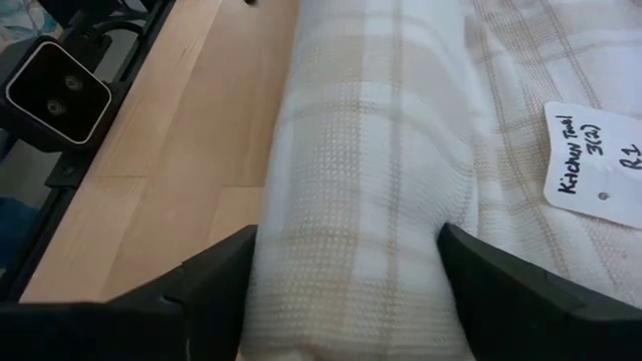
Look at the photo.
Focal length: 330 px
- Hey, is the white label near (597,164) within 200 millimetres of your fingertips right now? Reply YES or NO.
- YES
